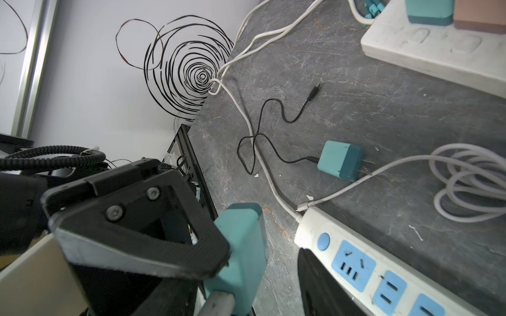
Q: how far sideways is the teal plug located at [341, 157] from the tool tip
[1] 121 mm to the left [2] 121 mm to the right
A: 2
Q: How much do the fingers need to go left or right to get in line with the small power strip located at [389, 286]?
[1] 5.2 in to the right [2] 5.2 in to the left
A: 1
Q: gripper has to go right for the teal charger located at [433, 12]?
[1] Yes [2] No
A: 1
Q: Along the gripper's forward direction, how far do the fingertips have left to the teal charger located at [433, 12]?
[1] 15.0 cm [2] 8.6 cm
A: 1
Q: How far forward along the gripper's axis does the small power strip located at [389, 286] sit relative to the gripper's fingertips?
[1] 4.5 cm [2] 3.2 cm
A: 2
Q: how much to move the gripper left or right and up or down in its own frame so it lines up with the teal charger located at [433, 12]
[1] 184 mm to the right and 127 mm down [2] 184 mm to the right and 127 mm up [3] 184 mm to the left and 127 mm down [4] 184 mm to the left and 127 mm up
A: 2
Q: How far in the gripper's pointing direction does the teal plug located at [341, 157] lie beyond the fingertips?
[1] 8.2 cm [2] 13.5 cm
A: 2
